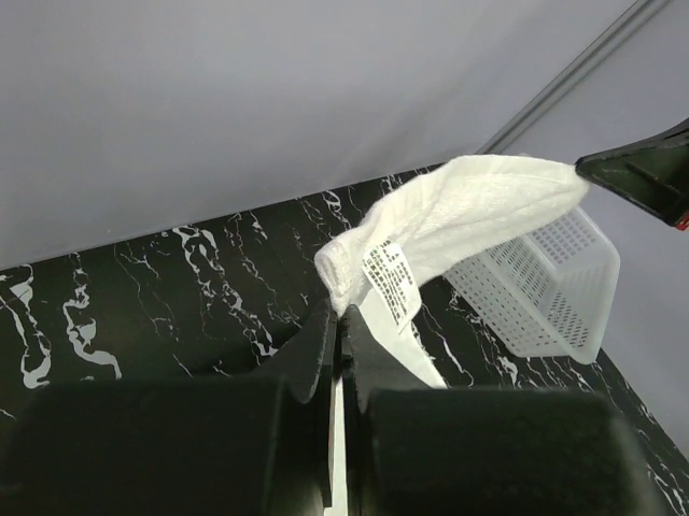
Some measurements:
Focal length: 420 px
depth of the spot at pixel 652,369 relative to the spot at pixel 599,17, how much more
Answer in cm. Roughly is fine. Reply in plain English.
16 centimeters more distance.
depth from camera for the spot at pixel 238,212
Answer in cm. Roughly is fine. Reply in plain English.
It's 51 centimeters away.
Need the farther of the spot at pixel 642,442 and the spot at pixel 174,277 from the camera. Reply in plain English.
The spot at pixel 642,442 is more distant.
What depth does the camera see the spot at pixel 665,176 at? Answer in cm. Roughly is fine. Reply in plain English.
Estimated at 33 centimeters.
